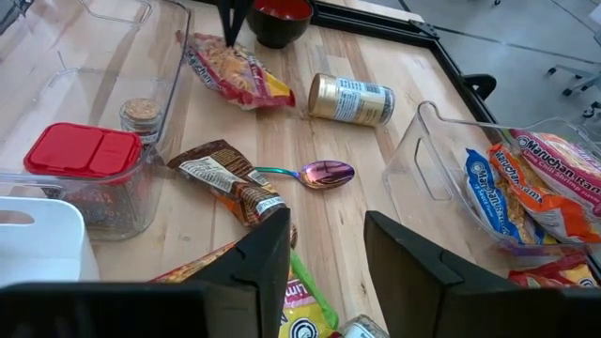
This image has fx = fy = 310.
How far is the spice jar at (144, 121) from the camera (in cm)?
28.7
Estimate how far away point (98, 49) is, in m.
0.410
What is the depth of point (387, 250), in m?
0.082
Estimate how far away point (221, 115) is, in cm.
39.5
